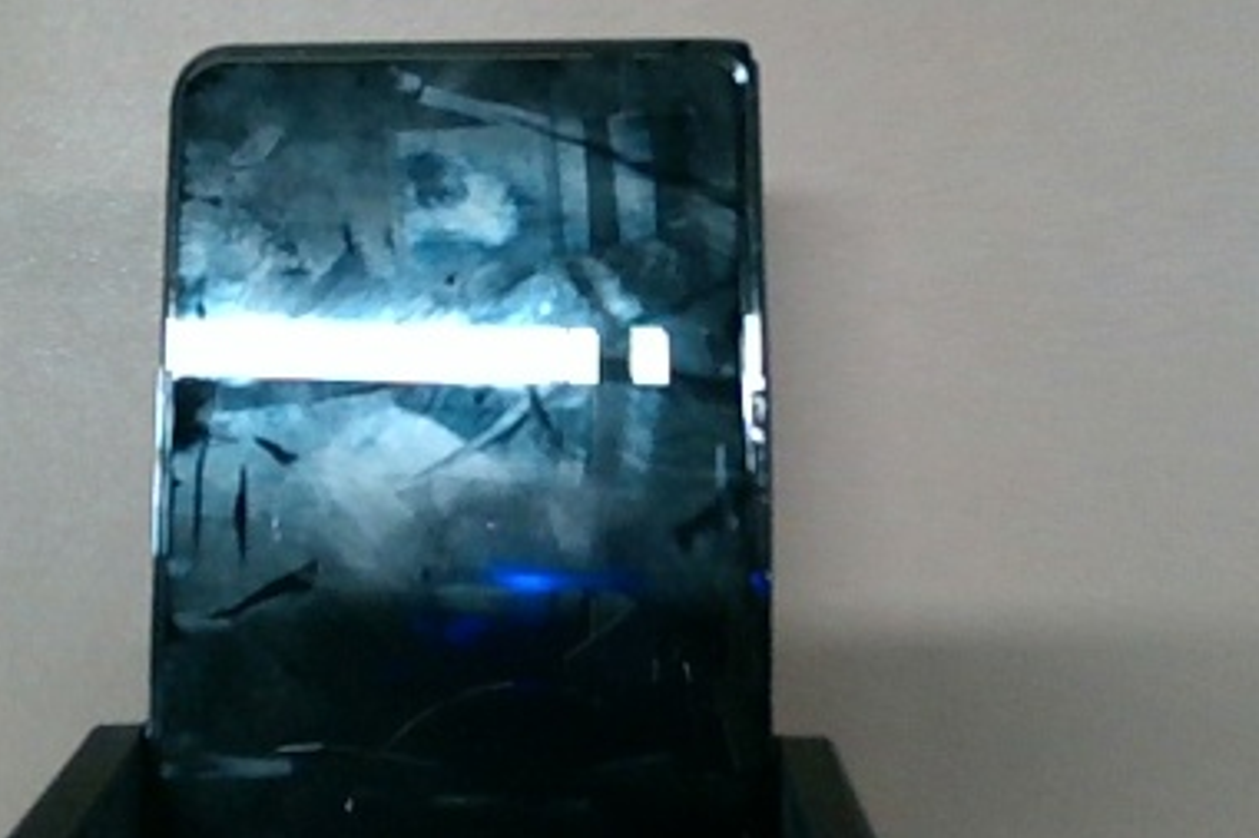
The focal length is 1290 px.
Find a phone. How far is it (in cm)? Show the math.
Position in the image: (465, 836)
Edges: (157, 573), (766, 573)
Apparent size = 766 - 157 = 609 px
Physical size ≈ 7.2 cm
Distance = focal length · physical size / apparent size = 1290 · 7.2 / 609 = 15.3 cm
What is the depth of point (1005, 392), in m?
0.207
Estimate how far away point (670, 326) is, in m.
0.153
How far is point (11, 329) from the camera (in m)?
0.206
